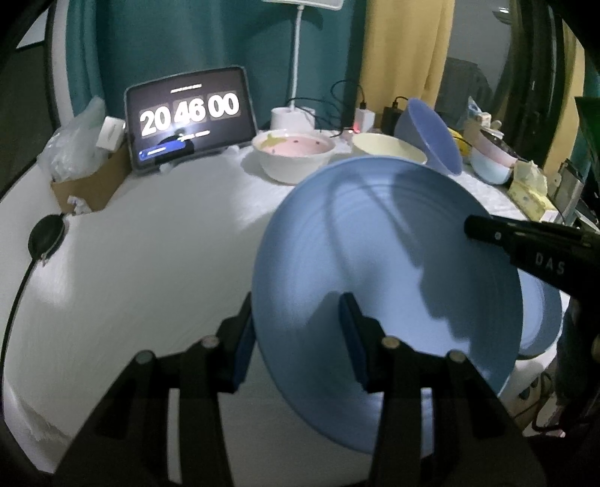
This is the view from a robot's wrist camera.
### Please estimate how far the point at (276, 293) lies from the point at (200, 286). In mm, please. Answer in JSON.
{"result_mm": 116}

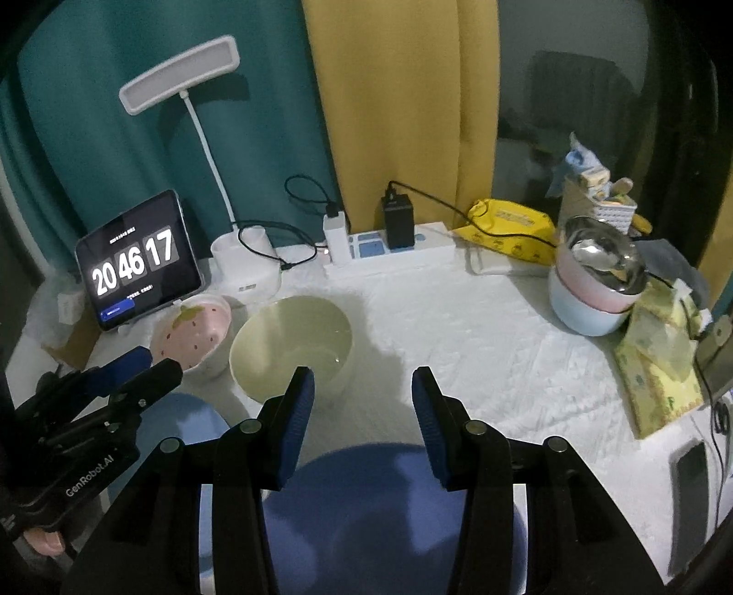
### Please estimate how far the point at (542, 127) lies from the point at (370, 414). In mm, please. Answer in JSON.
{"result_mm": 719}

